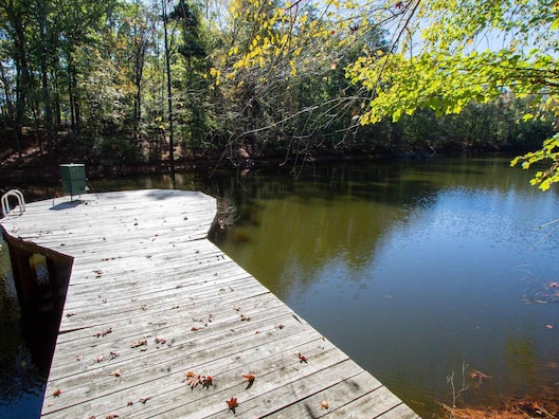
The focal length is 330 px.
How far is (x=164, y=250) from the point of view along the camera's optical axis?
16.8 ft

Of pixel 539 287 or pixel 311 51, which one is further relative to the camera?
pixel 539 287

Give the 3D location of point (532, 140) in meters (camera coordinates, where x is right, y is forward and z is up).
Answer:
(32.75, 44.42, 8.96)

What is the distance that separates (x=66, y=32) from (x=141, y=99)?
518 centimetres

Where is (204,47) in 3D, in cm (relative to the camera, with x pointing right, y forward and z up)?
(-455, 2024, 986)

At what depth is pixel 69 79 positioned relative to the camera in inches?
766

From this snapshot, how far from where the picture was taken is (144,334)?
2972 mm

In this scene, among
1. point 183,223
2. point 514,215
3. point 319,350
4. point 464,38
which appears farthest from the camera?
point 514,215

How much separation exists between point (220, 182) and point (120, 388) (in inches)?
673

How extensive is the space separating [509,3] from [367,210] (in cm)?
960

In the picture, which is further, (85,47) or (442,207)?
(85,47)

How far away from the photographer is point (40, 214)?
691 centimetres

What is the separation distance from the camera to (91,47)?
1930cm

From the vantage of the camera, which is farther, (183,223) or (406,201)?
(406,201)

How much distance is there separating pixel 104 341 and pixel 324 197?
14.1 metres

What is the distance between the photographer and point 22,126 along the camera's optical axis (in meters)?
19.7

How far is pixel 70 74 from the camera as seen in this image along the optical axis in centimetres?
1944

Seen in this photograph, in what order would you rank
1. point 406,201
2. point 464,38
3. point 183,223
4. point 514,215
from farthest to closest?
point 406,201 > point 514,215 > point 183,223 > point 464,38

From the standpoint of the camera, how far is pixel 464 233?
10.9 meters

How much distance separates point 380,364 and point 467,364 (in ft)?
4.14

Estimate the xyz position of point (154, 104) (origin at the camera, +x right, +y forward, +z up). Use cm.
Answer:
(-786, 2066, 657)

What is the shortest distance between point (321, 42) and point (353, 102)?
0.65 metres

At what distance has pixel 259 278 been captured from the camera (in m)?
7.55
